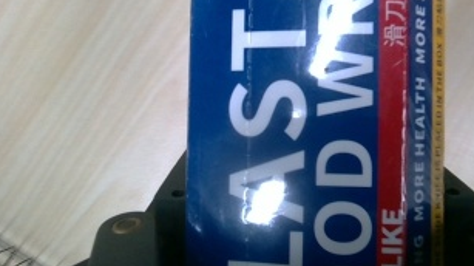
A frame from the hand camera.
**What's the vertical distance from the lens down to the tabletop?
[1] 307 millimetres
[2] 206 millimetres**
2

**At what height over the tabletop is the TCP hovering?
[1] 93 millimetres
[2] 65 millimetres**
1

